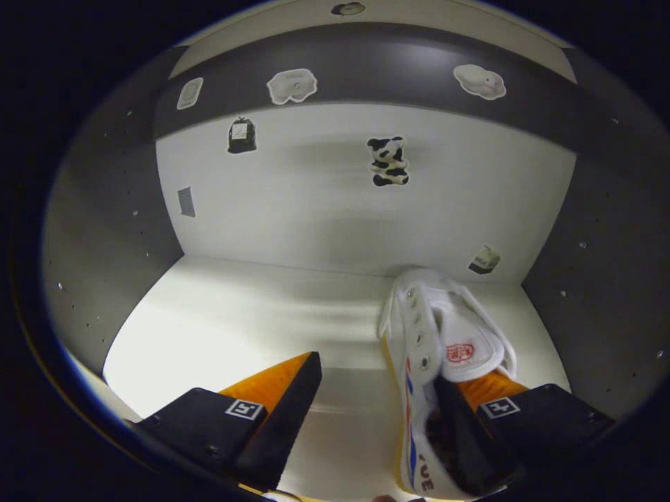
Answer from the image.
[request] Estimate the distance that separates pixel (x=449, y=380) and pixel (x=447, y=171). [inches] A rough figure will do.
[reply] 7
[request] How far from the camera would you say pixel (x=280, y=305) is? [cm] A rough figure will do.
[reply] 21
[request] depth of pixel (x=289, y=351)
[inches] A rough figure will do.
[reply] 7
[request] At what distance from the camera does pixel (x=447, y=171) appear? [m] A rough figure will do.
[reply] 0.16
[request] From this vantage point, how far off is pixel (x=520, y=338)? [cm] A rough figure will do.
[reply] 15
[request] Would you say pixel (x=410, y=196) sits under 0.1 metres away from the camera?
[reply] no
